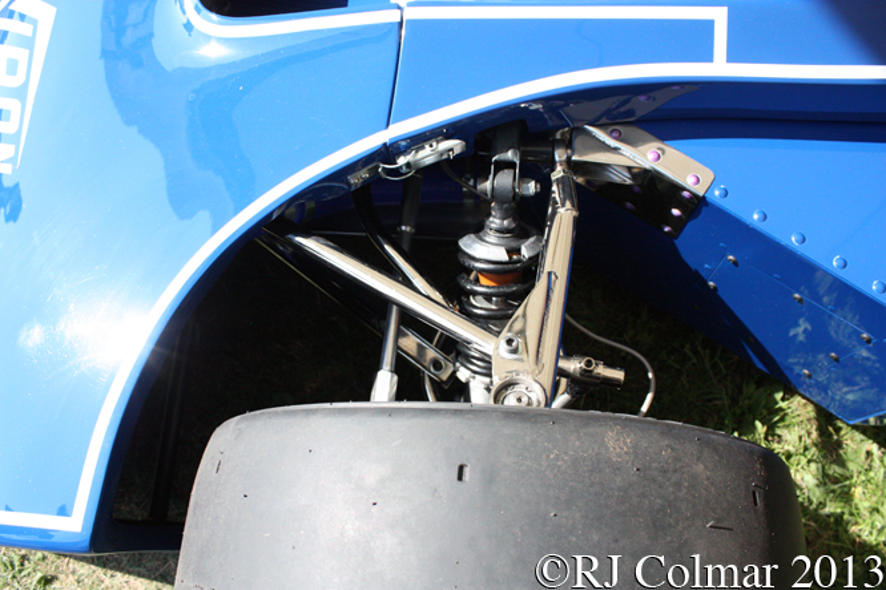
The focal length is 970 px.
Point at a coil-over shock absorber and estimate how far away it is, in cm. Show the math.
Pixel: (495, 265)
Opposite edges: (474, 400), (514, 148)
Size in the image = √((514 - 474)² + (400 - 148)²) = 255 px
Real size ≈ 27.0 cm
Depth = focal length · real size / size in the image = 970 · 27.0 / 255 = 102.7 cm
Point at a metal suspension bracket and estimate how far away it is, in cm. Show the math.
Pixel: (640, 174)
Opposite edges: (572, 138), (697, 205)
Size in the image = √((697 - 572)² + (205 - 138)²) = 142 px
Real size ≈ 14.1 cm
Depth = focal length · real size / size in the image = 970 · 14.1 / 142 = 96.3 cm
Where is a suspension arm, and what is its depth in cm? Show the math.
Pixel: (540, 307)
Opposite edges: (519, 403), (564, 142)
Size in the image = √((564 - 519)² + (403 - 142)²) = 265 px
Real size ≈ 24.0 cm
Depth = focal length · real size / size in the image = 970 · 24.0 / 265 = 87.8 cm
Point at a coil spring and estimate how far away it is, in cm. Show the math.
Pixel: (491, 299)
Opposite edges: (470, 370), (502, 262)
Size in the image = √((502 - 470)² + (370 - 262)²) = 113 px
Real size ≈ 12.1 cm
Depth = focal length · real size / size in the image = 970 · 12.1 / 113 = 103.9 cm
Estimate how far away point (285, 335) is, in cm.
141.4
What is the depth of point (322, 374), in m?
1.388
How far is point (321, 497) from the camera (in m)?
0.800
